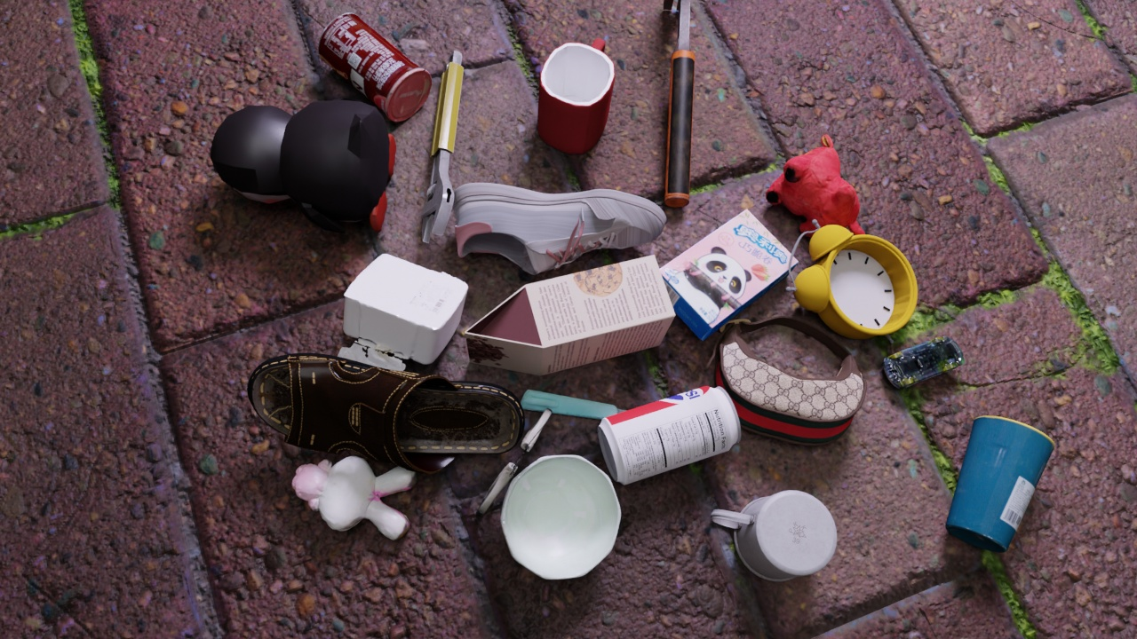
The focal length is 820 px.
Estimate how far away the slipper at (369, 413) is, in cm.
78.7
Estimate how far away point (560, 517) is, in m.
0.764
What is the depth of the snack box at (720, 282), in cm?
90.2
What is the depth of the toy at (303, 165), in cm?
87.8
